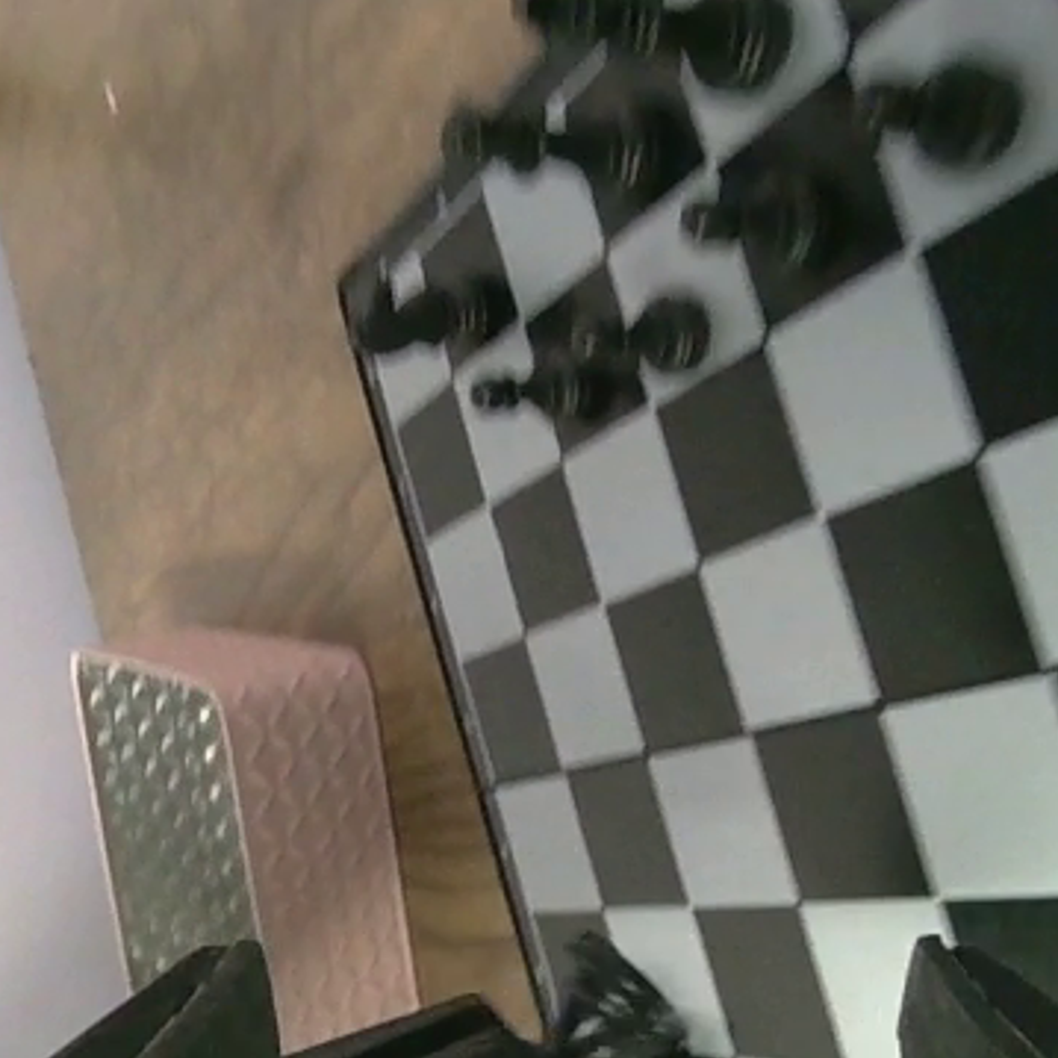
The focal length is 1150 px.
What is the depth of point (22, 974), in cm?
61.3
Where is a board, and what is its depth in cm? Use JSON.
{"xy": [1041, 605], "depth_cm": 16.2}
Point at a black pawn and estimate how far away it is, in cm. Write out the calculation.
Pixel: (959, 116)
Endpoints: (940, 69), (940, 163)
Size in the image = 163 − 69 = 94 px
Actual size ≈ 1.3 cm
Depth = focal length × actual size / size in the image = 1150 × 1.3 / 94 = 15.9 cm
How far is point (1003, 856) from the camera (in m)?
0.174
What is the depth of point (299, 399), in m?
0.378
